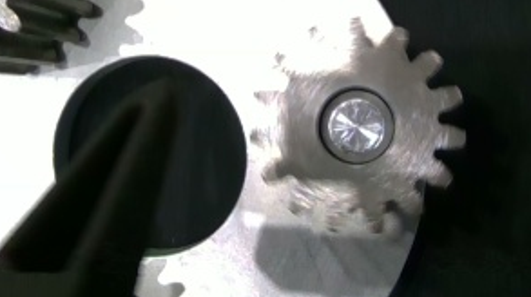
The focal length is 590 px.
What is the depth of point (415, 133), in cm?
12.4
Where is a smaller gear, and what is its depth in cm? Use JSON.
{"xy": [356, 133], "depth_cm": 12.5}
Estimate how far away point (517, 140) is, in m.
0.153
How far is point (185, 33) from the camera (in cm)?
15.5
